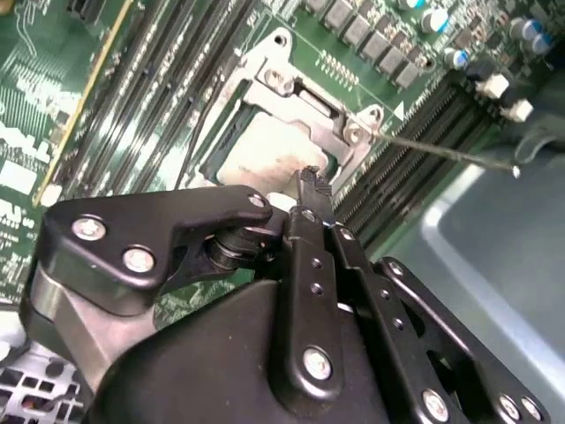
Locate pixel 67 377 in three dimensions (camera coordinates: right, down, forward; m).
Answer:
(-0.144, 0.113, 0.233)

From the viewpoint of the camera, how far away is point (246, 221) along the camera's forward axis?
0.109 m

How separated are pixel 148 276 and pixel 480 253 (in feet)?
0.506

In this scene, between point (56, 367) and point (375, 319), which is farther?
point (56, 367)

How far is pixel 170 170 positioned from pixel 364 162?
0.312 ft

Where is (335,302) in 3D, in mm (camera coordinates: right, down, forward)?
(13, 23, 85)

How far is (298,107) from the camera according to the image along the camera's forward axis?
0.504 ft

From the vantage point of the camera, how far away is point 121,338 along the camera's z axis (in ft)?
0.212

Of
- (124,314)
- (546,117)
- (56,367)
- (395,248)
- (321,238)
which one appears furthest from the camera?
(56,367)

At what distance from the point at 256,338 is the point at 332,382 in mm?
18

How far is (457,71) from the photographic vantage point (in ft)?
0.513

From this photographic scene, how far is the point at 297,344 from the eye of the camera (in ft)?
0.218

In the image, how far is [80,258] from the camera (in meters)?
0.065

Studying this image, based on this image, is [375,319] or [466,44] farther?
[466,44]

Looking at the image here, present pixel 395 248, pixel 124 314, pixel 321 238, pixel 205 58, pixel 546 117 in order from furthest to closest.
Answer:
1. pixel 395 248
2. pixel 546 117
3. pixel 205 58
4. pixel 321 238
5. pixel 124 314

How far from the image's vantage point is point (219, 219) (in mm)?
100

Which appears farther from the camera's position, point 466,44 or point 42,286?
point 466,44

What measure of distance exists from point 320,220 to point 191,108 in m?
0.075

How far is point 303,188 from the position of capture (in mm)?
151

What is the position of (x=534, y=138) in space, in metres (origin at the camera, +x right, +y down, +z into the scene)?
(0.119, -0.033, 0.162)

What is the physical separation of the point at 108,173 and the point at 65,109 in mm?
31

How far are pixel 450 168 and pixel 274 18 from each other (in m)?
0.117

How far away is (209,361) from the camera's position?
6.3 cm
